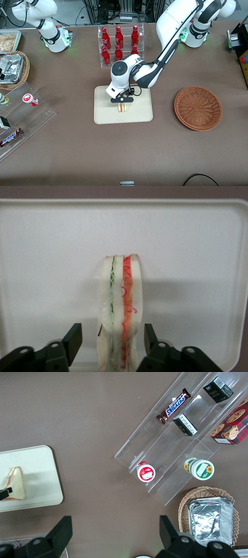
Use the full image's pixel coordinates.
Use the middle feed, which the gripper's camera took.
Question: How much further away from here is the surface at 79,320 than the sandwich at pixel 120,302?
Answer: 2.7 inches

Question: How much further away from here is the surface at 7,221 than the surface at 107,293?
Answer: 1.4 inches

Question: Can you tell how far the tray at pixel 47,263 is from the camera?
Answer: 8.6 inches

